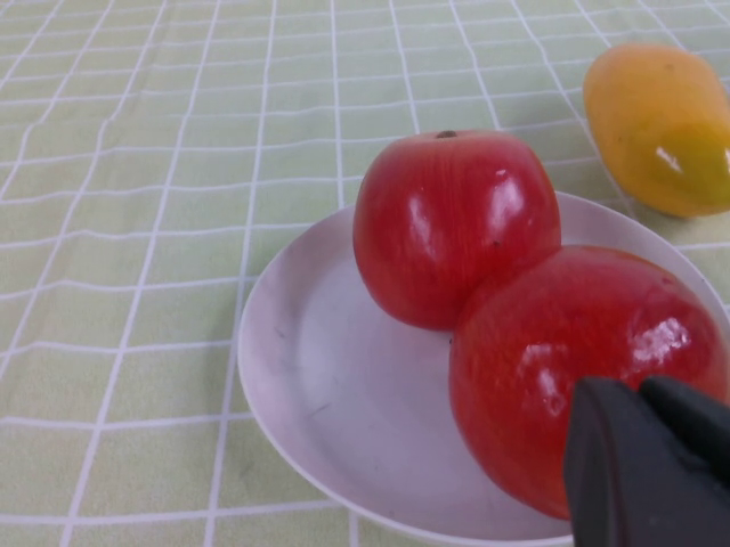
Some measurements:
Which is closest to the camera between the spot at pixel (687,411) and the spot at pixel (115,313)?
spot at pixel (687,411)
How far away from the viewer does the spot at pixel (26,147) sit, in inches? Number only.
16.9
Estimate the distance from the camera to the spot at pixel (329,500). Answer in inches. Number only.
9.4
The spot at pixel (170,114) further away than the spot at pixel (213,18)? Reply YES or NO.
NO
In this picture, how far from the camera is the spot at pixel (194,317), in inches? Number only.
12.1
Length of the straight line joining the spot at pixel (329,500) and the spot at pixel (687,411), in inches? Number only.
6.4
Kindly provide the distance between the spot at pixel (170,114) and the spot at pixel (26,147). Answer in inches. Number only.
3.5
